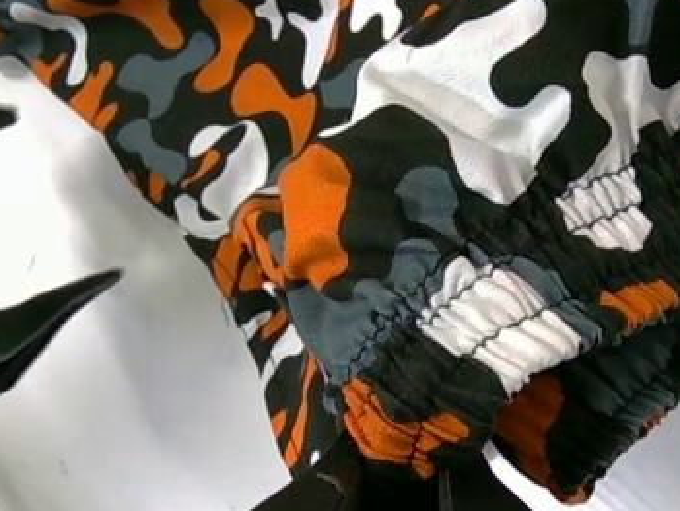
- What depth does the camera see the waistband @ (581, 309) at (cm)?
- It's roughly 11.5 cm from the lens.
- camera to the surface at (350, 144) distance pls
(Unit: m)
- The camera is 0.127 m from the surface at (350, 144).
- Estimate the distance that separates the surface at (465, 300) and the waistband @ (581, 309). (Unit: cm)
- Around 1.9 cm, point to point.
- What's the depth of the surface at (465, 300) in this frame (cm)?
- Maybe 11.3 cm.
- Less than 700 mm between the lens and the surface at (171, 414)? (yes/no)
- Yes
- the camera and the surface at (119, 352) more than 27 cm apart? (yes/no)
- Yes
